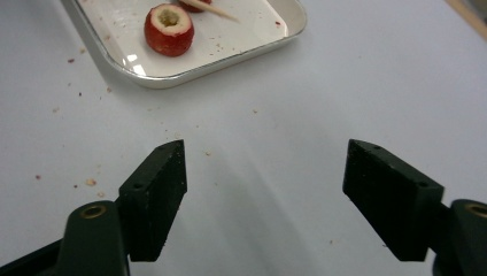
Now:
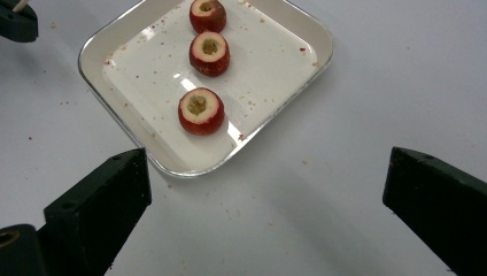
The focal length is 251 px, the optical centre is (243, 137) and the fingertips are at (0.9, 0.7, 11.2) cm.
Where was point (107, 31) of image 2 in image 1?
out of view
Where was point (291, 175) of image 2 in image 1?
[238, 118]
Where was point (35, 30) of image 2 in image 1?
out of view
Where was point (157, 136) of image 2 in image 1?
[113, 40]
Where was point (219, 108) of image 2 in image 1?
[190, 30]
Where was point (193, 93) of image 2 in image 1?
[167, 7]
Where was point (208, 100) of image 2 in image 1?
[181, 19]
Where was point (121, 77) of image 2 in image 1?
out of view
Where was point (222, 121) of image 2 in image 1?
[187, 47]
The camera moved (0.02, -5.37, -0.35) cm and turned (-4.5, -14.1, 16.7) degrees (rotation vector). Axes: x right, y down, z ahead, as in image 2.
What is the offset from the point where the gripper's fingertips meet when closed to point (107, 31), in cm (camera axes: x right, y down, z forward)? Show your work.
In image 1: out of view, so can't triangulate
Depth by eye ≈ 19.7 cm
Right of the camera = (x - centre x) × depth / focal length = (107 - 243) × 19.7 / 251 = -10.7 cm
Down from the camera = (y - centre y) × depth / focal length = (31 - 137) × 19.7 / 251 = -8.3 cm
Offset = (right, down, depth) - fingertips = (-10.7, -8.3, 19.7) - (0.9, 0.7, 11.2) = (-11.6, -9.0, 8.5) cm
If I closed now, would that point be between the fingertips? no
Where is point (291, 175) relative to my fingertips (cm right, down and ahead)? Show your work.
In image 1: (238, 118)
Lens distortion: small
Corrected for the turn = (238, 118) rotated by (4.5, 14.1, -16.7) degrees = (292, 91)
Shift in y = 91 - 175 = -84 px
Pixels from centre = 91 - 137 = -46 px
Depth = (focal length × move down - pixels from centre × move ahead) / shift = (251 × (-5.37) - (-46) × (-0.35)) / (-84) = (-1347.87 - 16.1) / (-84) = -1363.97 / (-84) = 16.2 cm
Right of the camera = (x - centre x) × depth / focal length = (291 - 243) × 16.2 / 251 = 3.1 cm
Down from the camera = (y - centre y) × depth / focal length = (175 - 137) × 16.2 / 251 = 2.5 cm
Offset = (right, down, depth) - fingertips = (3.1, 2.5, 16.2) - (0.9, 0.7, 11.2) = (2.2, 1.8, 5.0) cm
If I closed now, would that point be between the fingertips? no
